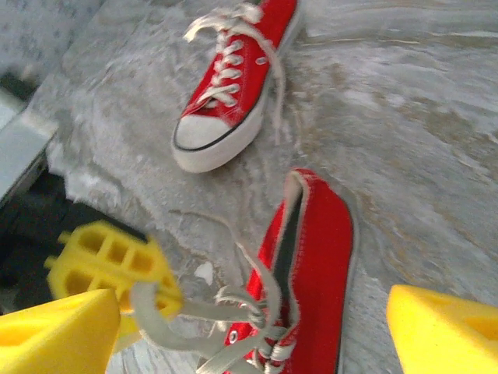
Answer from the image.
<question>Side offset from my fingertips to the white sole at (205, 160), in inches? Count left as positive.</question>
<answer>1.7</answer>
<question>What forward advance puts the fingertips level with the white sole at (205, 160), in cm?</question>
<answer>20.1</answer>
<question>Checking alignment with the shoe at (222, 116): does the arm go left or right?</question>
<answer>left</answer>
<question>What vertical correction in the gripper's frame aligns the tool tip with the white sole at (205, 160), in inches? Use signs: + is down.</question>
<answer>1.1</answer>
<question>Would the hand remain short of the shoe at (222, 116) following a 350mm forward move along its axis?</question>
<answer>Nope</answer>
